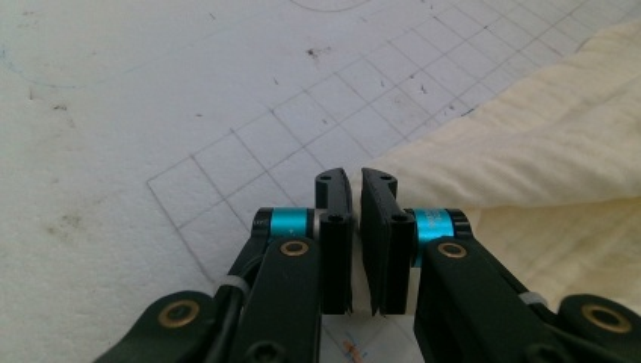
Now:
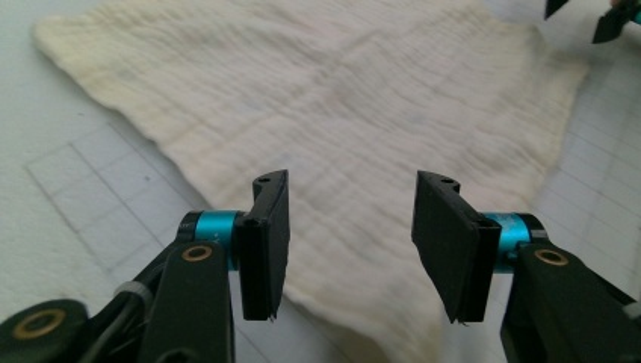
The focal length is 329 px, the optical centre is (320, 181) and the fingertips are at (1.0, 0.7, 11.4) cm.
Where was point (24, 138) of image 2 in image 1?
[143, 145]
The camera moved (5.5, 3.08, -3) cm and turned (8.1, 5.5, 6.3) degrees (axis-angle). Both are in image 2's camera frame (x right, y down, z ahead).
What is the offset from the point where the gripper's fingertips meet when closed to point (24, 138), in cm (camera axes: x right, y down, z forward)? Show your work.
Match in image 1: (143, 145)
Lens distortion: small
With the camera's turn undone = (143, 145) rotated by (-8.1, -5.5, -6.3) degrees = (100, 213)
Parallax in x = 100 - 24 = 76 px
Pixels from centre = 100 - 320 = -220 px
Depth = (focal length * move right - pixels from centre * move ahead) / parallax = (329 * 5.5 - (-220) * (-3)) / 76 = (1809.5 - 660) / 76 = 1149.5 / 76 = 15.1 cm
Right of the camera = (x - centre x) * depth / focal length = (24 - 320) * 15.1 / 329 = -13.6 cm
Down from the camera = (y - centre y) * depth / focal length = (138 - 181) * 15.1 / 329 = -2.0 cm
Offset = (right, down, depth) - fingertips = (-13.6, -2.0, 15.1) - (1.0, 0.7, 11.4) = (-14.6, -2.7, 3.7) cm
Between the fingers? no
